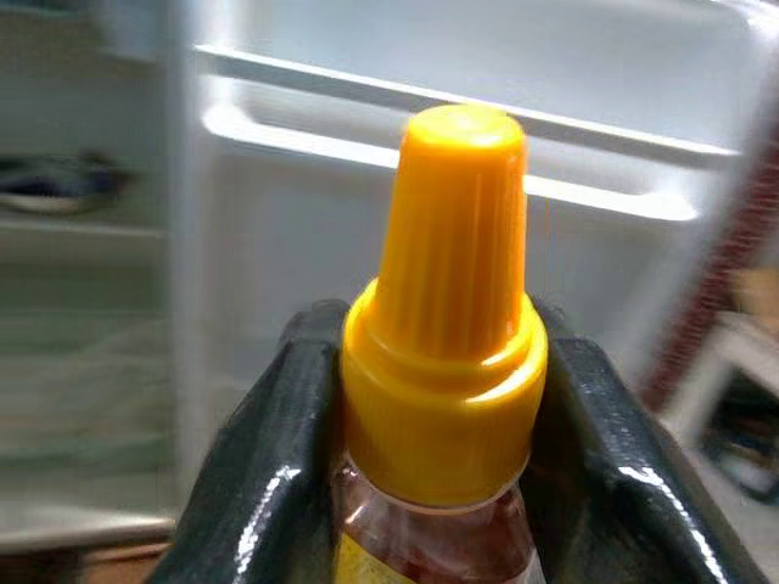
Does a 4 cm opening suffice to grasp the yellow cap located at (444,355) across its width?
a: No
b: Yes
Answer: b
Estimate how far from the lens the yellow cap located at (444,355) is.
a: 6.0 cm
b: 3.2 cm
Answer: a
What length does the yellow cap located at (444,355) have?
a: 5.4 cm
b: 2.6 cm
Answer: a
